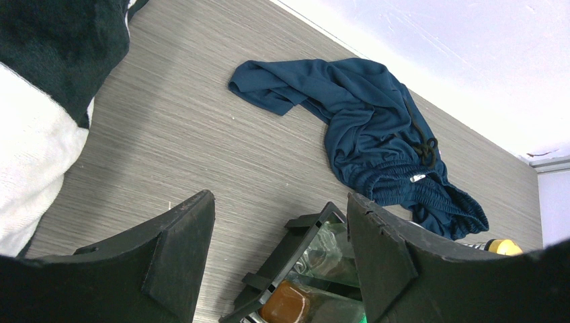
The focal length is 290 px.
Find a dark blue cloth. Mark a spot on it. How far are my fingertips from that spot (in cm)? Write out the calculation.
Where the fingertips would meet: at (280, 198), depth ≈ 14.9 cm
Dark blue cloth: at (347, 90), depth ≈ 46.6 cm
Forward = object depth - fingertip depth = 46.6 - 14.9 = 31.7 cm
Right of the fingertips ≈ 10.2 cm
Down from the fingertips ≈ -13.5 cm
Total distance = sqrt(forward^2 + right^2 + down^2) = sqrt(31.7^2 + 10.2^2 + (-13.5)^2) = 35.9 cm
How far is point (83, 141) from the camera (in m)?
0.258
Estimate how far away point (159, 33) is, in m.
0.384
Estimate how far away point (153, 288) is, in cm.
8.2
